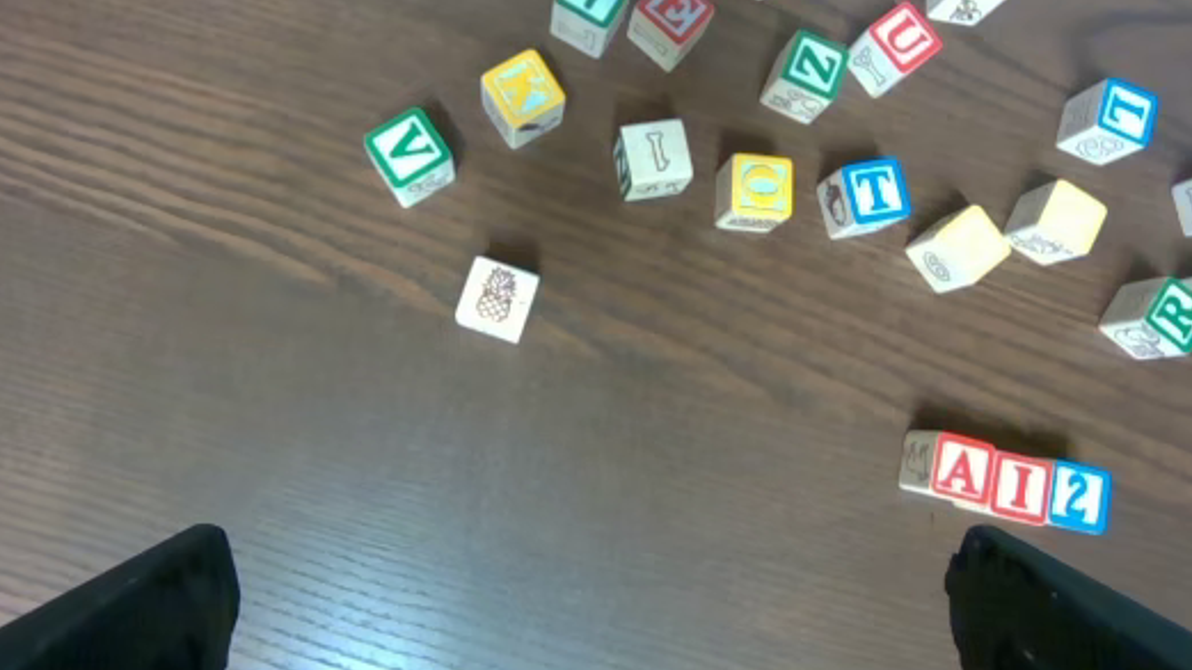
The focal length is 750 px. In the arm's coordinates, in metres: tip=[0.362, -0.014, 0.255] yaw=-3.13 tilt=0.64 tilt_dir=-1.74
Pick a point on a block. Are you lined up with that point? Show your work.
Block: at (1108, 124)
Where the gripper would land if lowered vertically: (508, 472)
Error right in the picture ≈ 0.301 m
Error up in the picture ≈ 0.179 m
Picture right, in the arm's axes = (cos(yaw), sin(yaw)) = (cos(-3.13), sin(-3.13)) = (-1.000, -0.012)
Picture up, in the arm's axes = (-sin(yaw), cos(yaw)) = (0.012, -1.000)
Move = error right × picture right + error up × picture up = 0.301 × (-1.000, -0.012) + 0.179 × (0.012, -1.000) = (-0.299, -0.183) m
Goal = tip + move = (0.362, -0.014) + (-0.299, -0.183) = (0.063, -0.197) m
Length of the move = √((-0.299)² + (-0.183)²) = 0.351 m
Lined up (within 0.02 m)? 0.351 ≥ 0.02, so no
